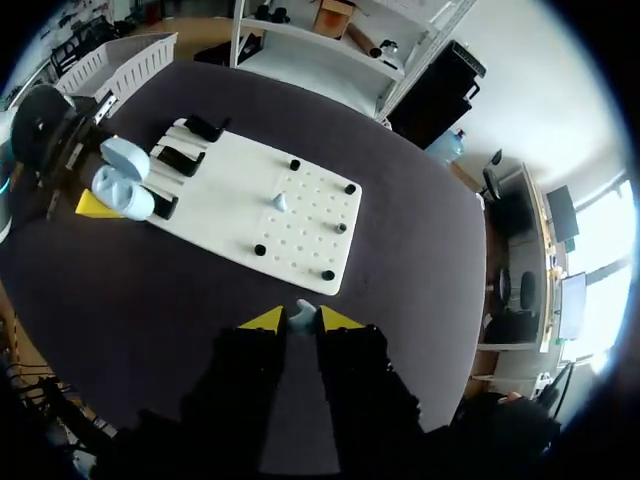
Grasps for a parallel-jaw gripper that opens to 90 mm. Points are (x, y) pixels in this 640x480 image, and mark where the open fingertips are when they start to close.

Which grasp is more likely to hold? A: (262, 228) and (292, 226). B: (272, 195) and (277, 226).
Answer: B

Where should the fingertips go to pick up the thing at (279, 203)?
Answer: [[261, 210], [291, 210]]

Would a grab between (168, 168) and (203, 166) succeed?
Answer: No

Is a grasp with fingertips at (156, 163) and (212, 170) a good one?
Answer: Yes

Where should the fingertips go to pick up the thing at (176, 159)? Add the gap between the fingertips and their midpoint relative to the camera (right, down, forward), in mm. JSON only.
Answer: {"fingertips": [[174, 180], [192, 153]], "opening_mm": 43, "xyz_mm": [-153, -82, 219]}

